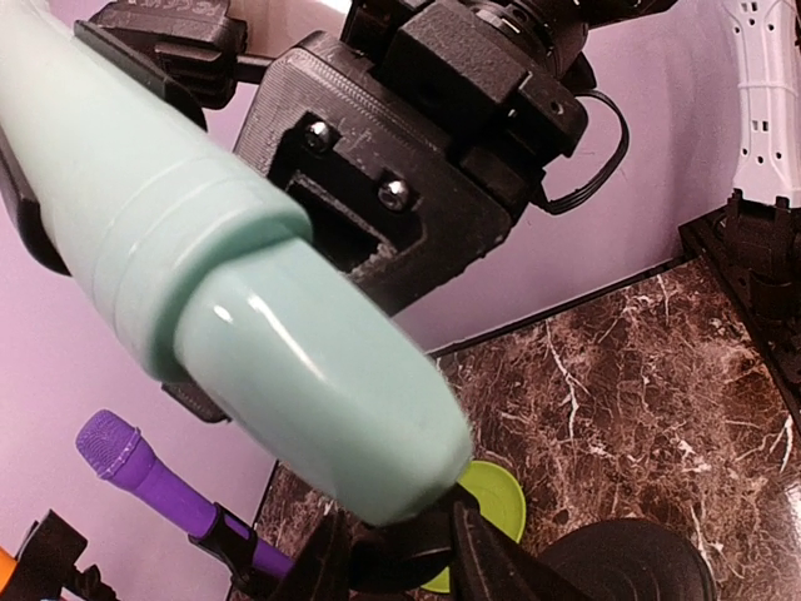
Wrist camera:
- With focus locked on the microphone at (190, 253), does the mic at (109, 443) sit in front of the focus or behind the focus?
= behind the focus
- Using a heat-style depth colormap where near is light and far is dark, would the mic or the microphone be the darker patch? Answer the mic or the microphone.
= the mic
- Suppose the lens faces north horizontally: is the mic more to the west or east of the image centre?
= west
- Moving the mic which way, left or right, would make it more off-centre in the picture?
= left
